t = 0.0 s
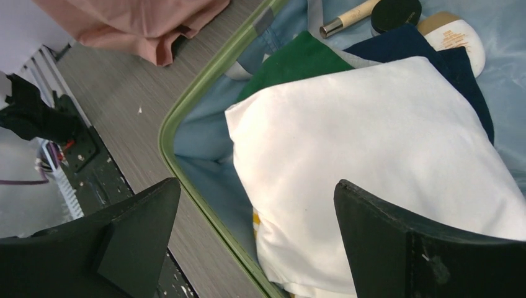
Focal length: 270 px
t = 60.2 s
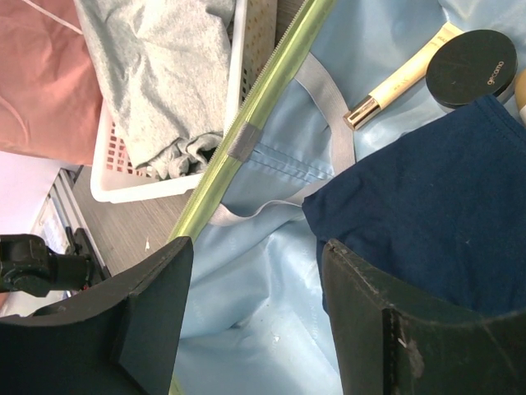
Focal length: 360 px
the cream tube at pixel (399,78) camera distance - 31 centimetres
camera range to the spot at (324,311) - 32 centimetres
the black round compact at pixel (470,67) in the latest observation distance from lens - 27 centimetres
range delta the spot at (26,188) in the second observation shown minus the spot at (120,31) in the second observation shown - 36 centimetres
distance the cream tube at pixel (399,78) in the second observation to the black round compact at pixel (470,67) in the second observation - 5 centimetres
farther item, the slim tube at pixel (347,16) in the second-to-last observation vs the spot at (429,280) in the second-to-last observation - the slim tube at pixel (347,16) in the second-to-last observation
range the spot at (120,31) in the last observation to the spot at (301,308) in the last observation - 40 centimetres
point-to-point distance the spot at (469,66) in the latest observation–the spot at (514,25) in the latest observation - 4 centimetres
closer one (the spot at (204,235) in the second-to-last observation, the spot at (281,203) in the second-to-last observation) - the spot at (281,203) in the second-to-last observation
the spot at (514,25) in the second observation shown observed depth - 26 centimetres
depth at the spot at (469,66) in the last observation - 28 centimetres
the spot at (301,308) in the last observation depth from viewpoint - 34 centimetres
